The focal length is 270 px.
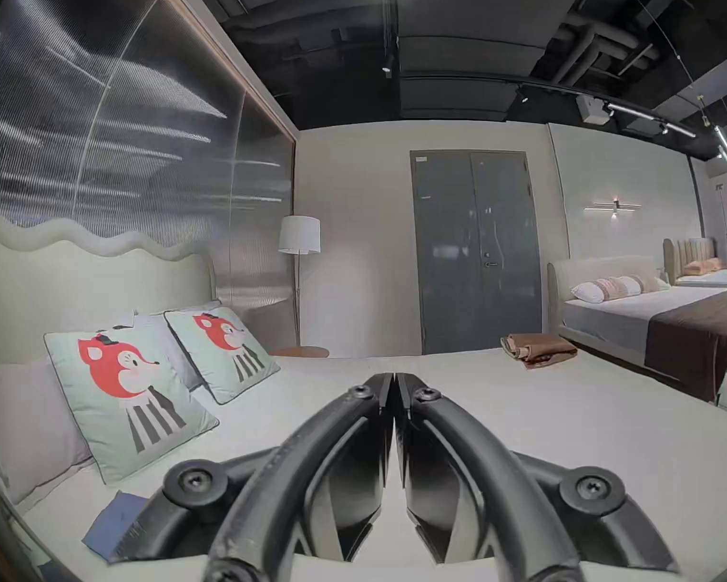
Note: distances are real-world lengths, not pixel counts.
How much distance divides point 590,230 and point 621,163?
133.0cm

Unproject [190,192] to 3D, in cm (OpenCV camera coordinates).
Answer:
(-107.2, -55.8, 138.1)

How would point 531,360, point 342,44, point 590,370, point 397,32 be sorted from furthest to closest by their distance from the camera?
point 342,44
point 397,32
point 531,360
point 590,370

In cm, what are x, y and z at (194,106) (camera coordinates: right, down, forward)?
(-114.1, -112.6, 126.2)

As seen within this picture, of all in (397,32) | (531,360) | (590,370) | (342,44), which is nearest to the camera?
(590,370)

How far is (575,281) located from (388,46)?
299.8cm

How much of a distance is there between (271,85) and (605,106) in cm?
430.2

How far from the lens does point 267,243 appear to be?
7.959 ft

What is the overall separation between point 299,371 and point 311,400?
0.328 meters

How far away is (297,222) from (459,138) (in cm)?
213.8

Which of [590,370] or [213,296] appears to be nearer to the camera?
[590,370]

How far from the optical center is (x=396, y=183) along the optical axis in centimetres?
284.4

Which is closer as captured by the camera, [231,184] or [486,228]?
[231,184]

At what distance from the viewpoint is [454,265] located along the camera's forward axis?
2821 mm

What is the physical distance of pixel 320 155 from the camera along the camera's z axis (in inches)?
116.49

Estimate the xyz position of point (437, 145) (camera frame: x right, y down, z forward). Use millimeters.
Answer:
(833, -1678, 2747)

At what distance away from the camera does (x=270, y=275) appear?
8.137 feet

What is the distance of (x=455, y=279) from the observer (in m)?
2.829

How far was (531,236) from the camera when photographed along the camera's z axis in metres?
2.662

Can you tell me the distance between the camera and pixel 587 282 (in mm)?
2261

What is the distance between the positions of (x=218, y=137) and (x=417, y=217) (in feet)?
6.925

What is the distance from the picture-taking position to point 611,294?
1982 millimetres
